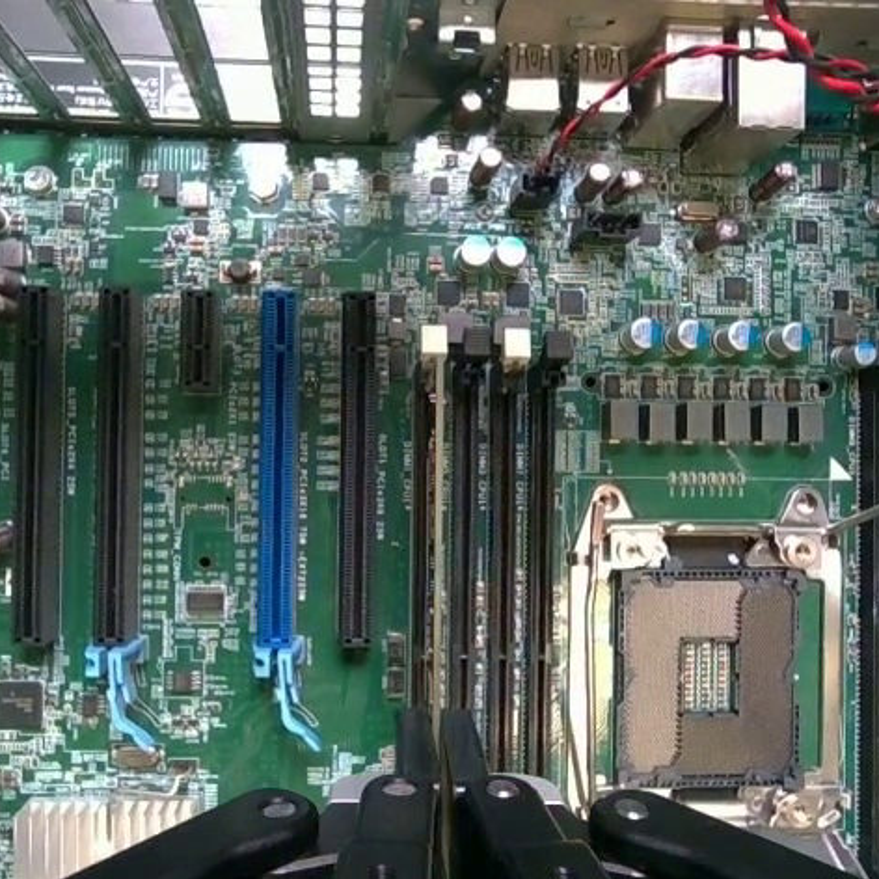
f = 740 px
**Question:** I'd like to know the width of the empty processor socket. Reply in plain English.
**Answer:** Roughly 4.9 cm.

